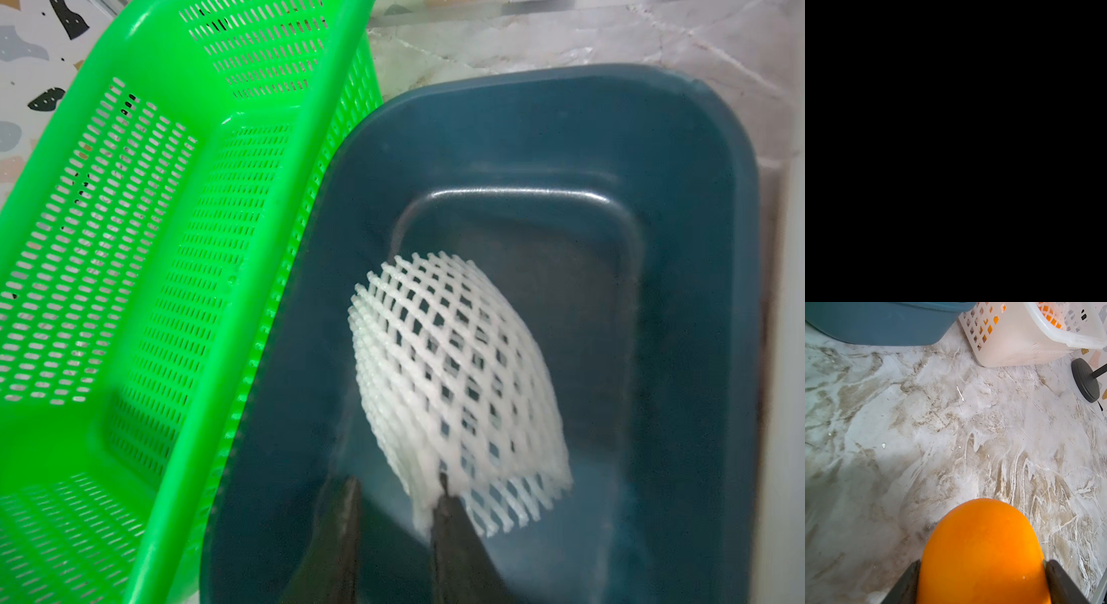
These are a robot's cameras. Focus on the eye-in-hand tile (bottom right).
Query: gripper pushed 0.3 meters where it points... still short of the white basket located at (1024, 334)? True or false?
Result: False.
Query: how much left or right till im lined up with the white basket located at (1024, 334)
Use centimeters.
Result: Right by 4.2 centimeters.
